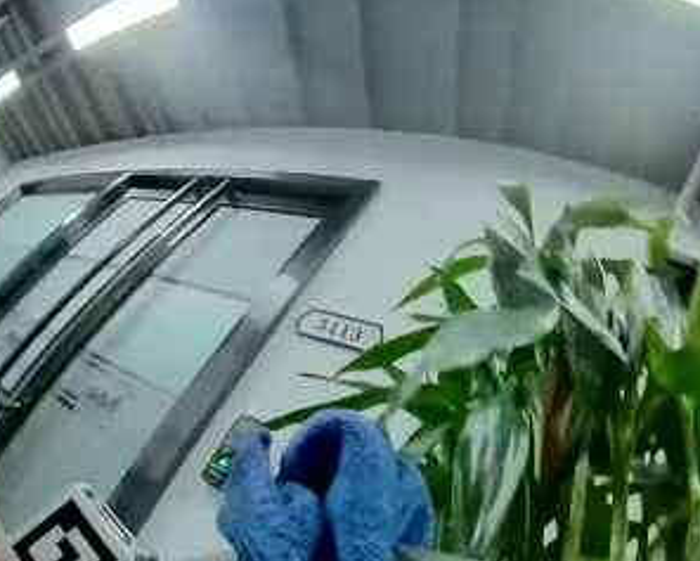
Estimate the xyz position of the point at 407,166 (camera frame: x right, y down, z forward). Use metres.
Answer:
(0.279, -0.559, 1.760)

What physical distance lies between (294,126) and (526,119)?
4.731 feet

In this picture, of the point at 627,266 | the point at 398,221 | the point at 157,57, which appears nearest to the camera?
the point at 627,266

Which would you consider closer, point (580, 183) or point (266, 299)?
point (266, 299)

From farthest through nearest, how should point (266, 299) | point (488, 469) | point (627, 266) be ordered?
point (266, 299)
point (627, 266)
point (488, 469)

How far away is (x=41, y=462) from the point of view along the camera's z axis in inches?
32.98

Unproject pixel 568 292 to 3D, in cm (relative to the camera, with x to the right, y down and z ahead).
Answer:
(16.8, 0.3, 25.4)

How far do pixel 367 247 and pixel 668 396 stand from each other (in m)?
1.101

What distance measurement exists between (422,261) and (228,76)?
207.9cm

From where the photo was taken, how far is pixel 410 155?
186.4 cm

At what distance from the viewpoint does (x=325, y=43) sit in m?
1.990

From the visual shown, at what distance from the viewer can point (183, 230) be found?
164.7 cm

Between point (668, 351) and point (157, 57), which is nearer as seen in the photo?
point (668, 351)

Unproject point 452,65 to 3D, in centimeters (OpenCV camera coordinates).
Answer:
(52.6, -115.1, 179.8)

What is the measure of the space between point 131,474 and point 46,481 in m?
0.390

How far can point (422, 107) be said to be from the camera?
2015 mm

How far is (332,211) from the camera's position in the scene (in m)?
1.531

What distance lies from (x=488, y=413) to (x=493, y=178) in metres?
1.598

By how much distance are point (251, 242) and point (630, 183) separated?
6.099 ft

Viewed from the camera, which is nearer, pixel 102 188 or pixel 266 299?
pixel 266 299

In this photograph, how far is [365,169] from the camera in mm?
1782

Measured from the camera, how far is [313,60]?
2.081 meters

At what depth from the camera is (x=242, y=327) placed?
41.70 inches
